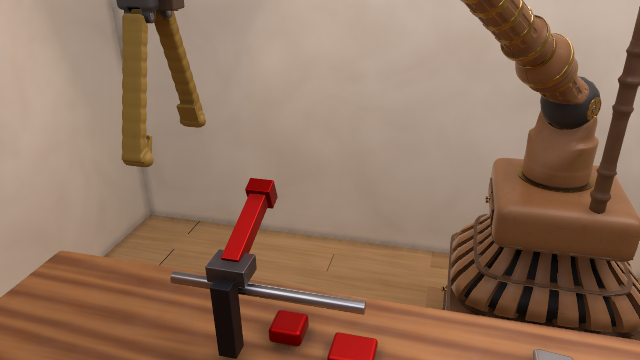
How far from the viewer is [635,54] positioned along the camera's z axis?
3.744 ft

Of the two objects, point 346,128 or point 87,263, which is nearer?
point 87,263

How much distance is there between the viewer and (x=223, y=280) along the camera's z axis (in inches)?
29.04

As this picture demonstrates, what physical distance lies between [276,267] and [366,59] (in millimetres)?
994

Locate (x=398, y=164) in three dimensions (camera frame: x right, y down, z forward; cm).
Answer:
(34.7, -6.9, 227.4)

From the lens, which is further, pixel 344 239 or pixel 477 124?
pixel 344 239

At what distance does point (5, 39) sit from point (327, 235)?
5.101ft

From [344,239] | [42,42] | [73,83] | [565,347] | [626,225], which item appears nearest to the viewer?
[565,347]

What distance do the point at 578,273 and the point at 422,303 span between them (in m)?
0.75

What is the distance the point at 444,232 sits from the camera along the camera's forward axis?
236.1 centimetres

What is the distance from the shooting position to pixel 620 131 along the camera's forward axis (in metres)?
1.22

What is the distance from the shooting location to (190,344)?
825mm

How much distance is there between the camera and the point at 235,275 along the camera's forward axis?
73.0cm

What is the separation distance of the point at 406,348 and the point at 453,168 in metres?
1.51

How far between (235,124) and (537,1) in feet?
4.44

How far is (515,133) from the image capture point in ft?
6.83

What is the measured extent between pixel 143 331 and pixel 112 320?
0.222ft

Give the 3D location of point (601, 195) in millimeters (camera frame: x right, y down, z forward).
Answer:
(710, 39, 1297)

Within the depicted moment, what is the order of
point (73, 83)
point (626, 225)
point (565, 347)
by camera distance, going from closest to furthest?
point (565, 347) → point (626, 225) → point (73, 83)

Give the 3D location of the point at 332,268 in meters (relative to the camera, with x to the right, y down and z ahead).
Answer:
(0.056, 0.398, 2.311)

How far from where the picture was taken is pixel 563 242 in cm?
135.5

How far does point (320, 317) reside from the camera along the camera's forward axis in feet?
2.88
